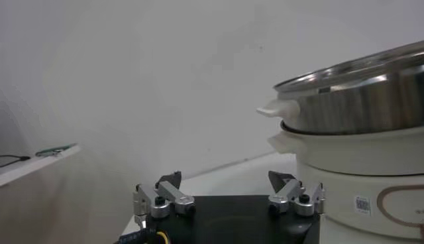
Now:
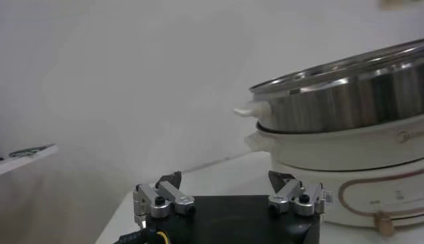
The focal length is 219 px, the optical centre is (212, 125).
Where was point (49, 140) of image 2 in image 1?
[70, 139]
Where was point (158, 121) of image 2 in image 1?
[176, 121]
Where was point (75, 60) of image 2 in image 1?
[96, 61]
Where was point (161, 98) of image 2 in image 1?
[179, 98]
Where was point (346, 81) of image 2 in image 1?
[384, 78]
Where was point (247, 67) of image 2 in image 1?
[267, 65]
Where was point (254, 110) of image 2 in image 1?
[281, 110]
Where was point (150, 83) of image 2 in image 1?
[168, 83]
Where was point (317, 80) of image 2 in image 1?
[350, 77]
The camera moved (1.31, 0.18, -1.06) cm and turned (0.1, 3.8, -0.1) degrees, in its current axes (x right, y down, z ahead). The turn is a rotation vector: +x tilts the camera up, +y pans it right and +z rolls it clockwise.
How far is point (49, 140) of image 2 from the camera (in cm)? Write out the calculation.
In image 1: (70, 139)
Lens distortion: small
Corrected for the turn = (70, 139) rotated by (-0.1, -3.8, 0.1) degrees = (48, 140)
Disparity in x = 48 - 49 = -1 px, too small to triangulate
Depth by eye: about 66.3 cm
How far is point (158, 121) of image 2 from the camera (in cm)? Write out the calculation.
In image 1: (176, 121)
Lens distortion: small
Corrected for the turn = (176, 121) rotated by (-0.1, -3.8, 0.1) degrees = (161, 121)
Disparity in x = 161 - 158 = 3 px, too small to triangulate
Depth by eye: about 68.3 cm
